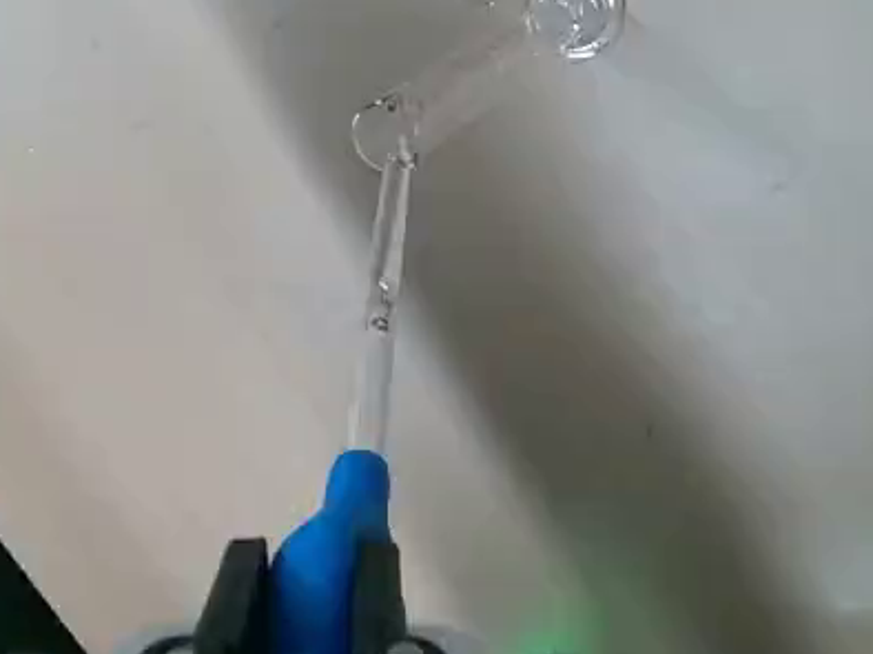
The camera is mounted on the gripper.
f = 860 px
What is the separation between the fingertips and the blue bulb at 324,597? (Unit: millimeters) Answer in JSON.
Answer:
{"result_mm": 15}
